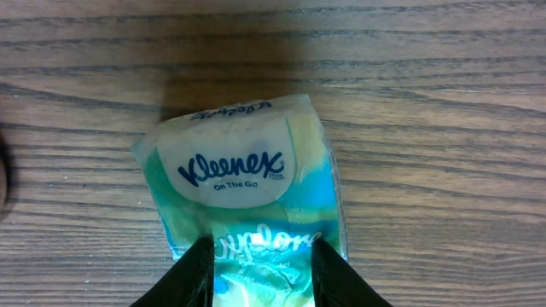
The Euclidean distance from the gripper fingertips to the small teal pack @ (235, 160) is 39mm.
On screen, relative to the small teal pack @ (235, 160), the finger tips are lower.
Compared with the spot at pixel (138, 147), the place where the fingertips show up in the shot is lower.
